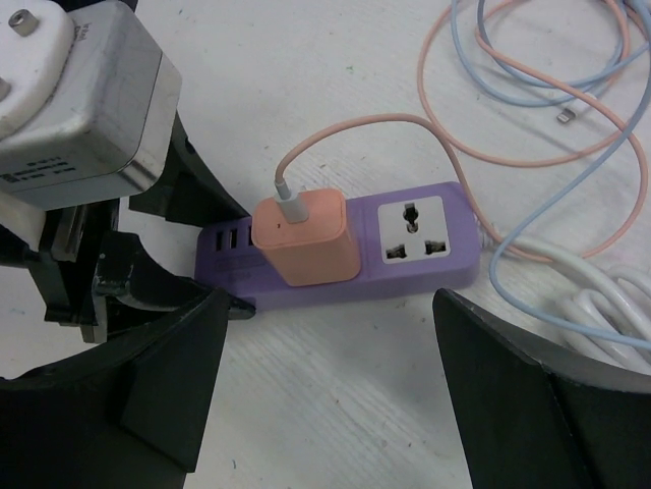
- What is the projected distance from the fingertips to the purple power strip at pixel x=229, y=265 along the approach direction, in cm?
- 5.6 cm
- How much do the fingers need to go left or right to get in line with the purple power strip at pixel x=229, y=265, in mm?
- 57 mm left
